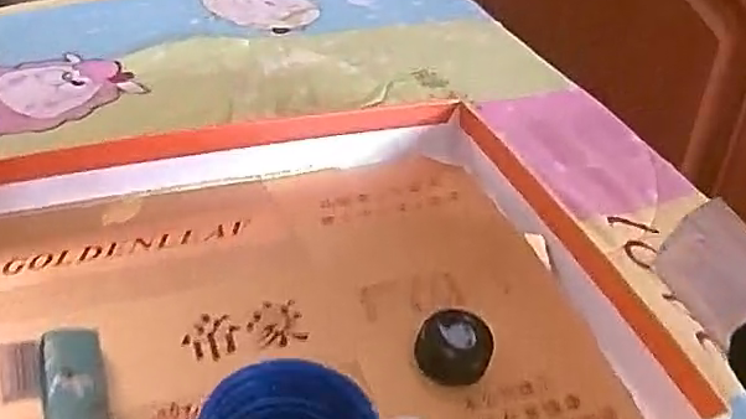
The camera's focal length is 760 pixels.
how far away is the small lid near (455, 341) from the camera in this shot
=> 28.2 centimeters.
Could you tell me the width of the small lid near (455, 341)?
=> 3.0 centimeters.
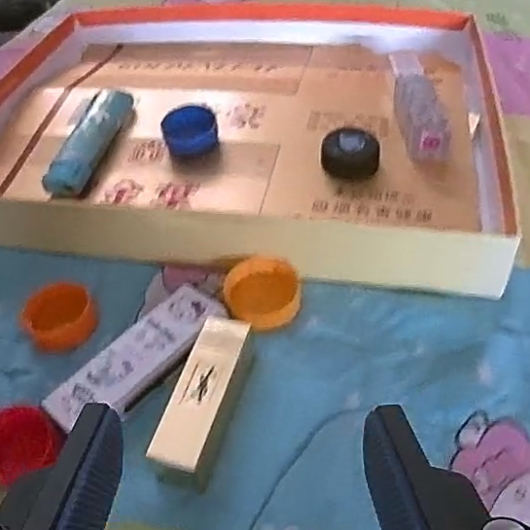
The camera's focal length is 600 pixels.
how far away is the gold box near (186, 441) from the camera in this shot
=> 18.3 centimeters.
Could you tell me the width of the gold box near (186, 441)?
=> 2.1 centimeters.
